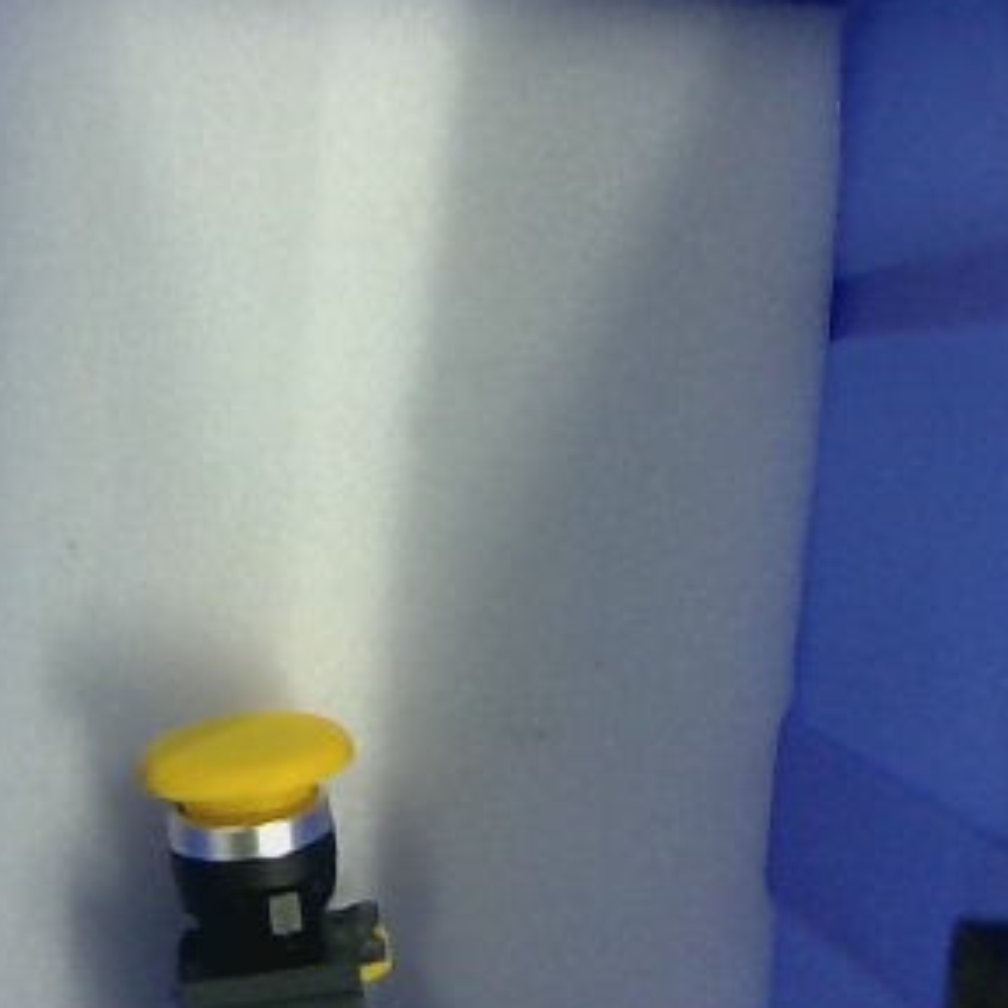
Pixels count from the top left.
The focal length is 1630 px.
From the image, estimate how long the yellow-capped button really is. 3.6 centimeters
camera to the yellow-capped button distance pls 28.3 centimeters
